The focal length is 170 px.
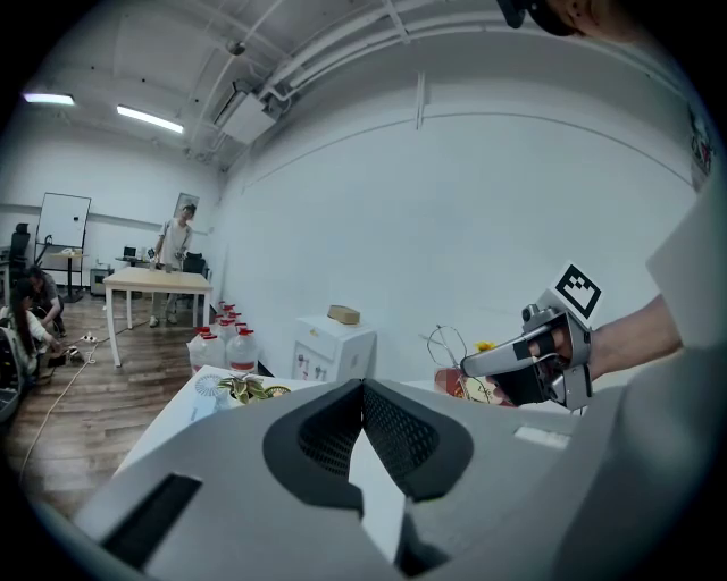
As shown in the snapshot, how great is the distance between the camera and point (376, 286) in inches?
36.27

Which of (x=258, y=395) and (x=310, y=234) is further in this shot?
(x=310, y=234)

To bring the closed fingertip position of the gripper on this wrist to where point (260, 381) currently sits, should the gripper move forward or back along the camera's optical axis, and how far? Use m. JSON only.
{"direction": "forward", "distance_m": 0.205}

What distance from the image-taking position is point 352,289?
1.000m

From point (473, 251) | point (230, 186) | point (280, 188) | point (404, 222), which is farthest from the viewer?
point (230, 186)

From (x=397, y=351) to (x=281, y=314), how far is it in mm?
1019

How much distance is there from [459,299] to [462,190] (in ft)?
1.754

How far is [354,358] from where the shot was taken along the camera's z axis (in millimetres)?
759

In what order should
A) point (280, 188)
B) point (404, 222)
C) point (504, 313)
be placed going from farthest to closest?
point (280, 188), point (404, 222), point (504, 313)

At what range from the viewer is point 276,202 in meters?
1.575

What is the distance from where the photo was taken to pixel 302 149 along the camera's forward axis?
4.726 feet

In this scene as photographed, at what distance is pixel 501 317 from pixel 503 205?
1.640 ft

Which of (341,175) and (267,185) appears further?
(267,185)

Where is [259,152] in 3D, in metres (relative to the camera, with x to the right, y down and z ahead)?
(-1.714, -2.348, 2.137)

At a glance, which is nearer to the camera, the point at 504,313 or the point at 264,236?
the point at 504,313

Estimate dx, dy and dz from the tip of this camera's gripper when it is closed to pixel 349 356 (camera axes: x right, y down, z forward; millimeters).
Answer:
(-66, 220, 604)

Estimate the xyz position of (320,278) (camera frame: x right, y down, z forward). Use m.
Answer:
(-0.283, -0.100, 1.145)

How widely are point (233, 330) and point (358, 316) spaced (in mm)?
1237

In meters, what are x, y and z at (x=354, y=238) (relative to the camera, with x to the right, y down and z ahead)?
(-0.047, -0.330, 1.012)

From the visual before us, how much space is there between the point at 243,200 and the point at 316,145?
63.72 inches

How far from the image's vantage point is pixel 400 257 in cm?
85.8

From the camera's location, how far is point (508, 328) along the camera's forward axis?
0.583 metres

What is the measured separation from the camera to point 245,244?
6.251 ft

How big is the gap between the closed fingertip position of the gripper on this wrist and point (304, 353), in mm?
732

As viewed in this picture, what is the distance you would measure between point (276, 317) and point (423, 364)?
1.233m

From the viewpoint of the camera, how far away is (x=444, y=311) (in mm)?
731

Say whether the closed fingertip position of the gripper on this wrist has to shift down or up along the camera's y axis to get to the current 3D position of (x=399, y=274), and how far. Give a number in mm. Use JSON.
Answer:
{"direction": "up", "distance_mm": 151}
